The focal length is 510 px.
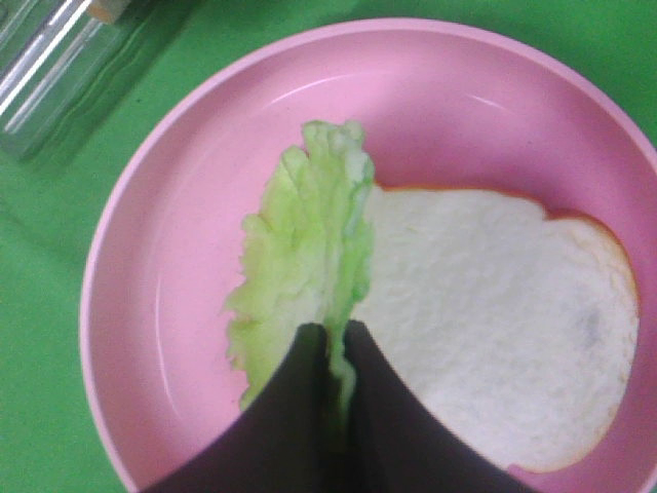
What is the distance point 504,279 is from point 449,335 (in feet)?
0.085

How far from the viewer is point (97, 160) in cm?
19.0

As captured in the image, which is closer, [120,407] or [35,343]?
[120,407]

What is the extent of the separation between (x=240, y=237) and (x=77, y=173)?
65mm

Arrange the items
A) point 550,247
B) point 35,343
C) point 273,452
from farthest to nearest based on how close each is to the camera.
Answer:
point 35,343 → point 550,247 → point 273,452

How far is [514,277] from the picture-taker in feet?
0.559

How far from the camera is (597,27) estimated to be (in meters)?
0.185

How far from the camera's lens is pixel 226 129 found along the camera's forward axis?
0.179m

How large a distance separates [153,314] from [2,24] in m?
0.116

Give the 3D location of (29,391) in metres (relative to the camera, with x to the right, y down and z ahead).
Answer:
(-0.117, 0.064, 0.203)

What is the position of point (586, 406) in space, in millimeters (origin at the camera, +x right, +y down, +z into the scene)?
(88, 61, 177)

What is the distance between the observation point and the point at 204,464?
0.066m

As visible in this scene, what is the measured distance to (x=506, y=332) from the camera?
6.79 inches

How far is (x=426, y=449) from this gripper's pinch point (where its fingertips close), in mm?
51

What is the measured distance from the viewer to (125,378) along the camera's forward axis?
18.2 cm

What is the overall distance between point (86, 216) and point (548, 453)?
0.186m

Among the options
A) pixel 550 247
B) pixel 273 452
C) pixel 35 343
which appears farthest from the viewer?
pixel 35 343

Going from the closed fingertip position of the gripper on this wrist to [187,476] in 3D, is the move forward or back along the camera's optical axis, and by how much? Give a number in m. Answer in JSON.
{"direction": "back", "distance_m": 0.058}

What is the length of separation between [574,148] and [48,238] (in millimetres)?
192

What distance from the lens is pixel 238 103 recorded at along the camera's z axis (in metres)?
0.173

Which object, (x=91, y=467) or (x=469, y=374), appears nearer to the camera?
(x=469, y=374)

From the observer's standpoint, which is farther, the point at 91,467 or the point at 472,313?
the point at 91,467

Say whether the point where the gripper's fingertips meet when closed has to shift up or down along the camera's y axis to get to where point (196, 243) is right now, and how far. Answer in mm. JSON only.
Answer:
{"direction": "up", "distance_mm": 26}

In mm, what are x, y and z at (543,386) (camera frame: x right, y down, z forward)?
(73, 54, 175)

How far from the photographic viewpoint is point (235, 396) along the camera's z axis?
0.198 meters

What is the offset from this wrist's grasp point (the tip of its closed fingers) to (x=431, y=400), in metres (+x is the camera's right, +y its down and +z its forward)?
(0.035, 0.027, 0.056)

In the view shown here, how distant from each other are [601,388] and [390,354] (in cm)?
7.2
